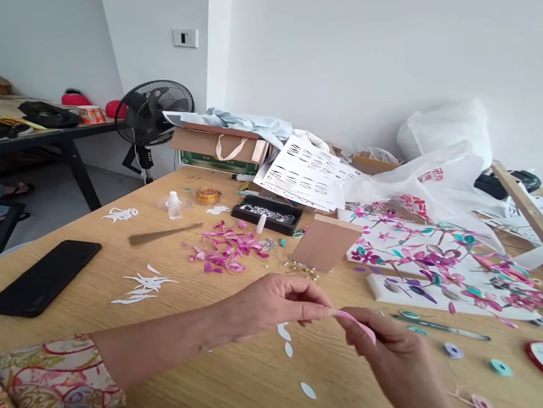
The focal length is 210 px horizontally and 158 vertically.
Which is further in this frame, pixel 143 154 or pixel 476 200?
pixel 143 154

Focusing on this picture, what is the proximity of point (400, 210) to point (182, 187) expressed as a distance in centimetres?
65.4

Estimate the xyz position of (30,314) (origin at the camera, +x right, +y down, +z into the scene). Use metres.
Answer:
(-0.344, 0.211, 0.267)

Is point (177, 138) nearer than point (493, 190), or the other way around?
point (177, 138)

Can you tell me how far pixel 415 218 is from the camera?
0.66 meters

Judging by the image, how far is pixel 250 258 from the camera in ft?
1.43

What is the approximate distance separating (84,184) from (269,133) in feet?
3.96

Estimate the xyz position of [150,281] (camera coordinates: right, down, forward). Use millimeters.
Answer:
(-207, 175, 349)

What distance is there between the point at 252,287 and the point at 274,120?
2.033 ft

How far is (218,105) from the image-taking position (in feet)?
3.56

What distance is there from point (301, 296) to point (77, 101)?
1916mm

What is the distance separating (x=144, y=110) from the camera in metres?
0.79

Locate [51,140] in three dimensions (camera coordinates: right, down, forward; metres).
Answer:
(-1.111, -0.424, 0.880)

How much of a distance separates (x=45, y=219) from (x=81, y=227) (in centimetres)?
136.4

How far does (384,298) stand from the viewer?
16.67 inches

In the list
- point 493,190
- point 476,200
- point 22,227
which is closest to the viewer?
point 476,200

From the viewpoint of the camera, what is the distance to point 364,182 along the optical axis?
719 millimetres

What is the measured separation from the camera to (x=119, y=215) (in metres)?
0.46

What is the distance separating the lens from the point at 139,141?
977mm

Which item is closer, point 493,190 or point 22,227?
point 493,190

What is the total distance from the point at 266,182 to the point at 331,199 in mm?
195

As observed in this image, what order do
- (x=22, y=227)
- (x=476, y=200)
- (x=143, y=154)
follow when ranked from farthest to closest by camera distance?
(x=22, y=227), (x=143, y=154), (x=476, y=200)

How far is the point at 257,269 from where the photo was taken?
41.9cm
